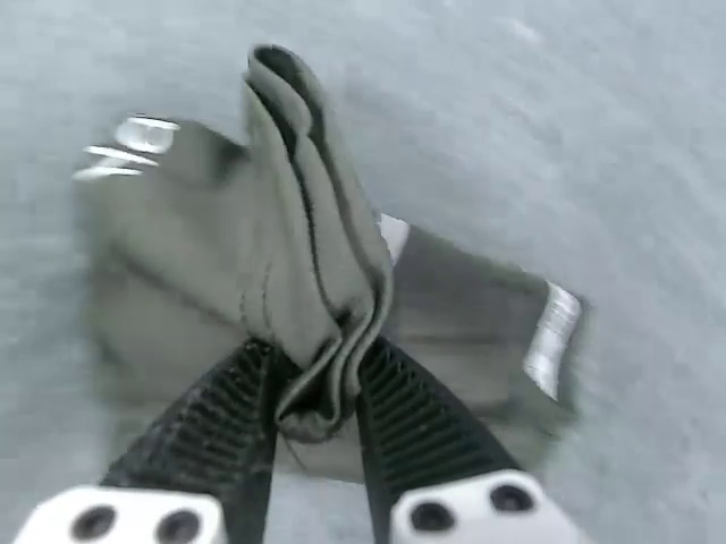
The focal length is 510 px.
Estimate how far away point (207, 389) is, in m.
0.104
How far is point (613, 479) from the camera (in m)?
0.256
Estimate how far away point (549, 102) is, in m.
0.251
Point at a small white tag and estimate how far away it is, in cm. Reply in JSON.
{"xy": [560, 314], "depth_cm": 24.6}
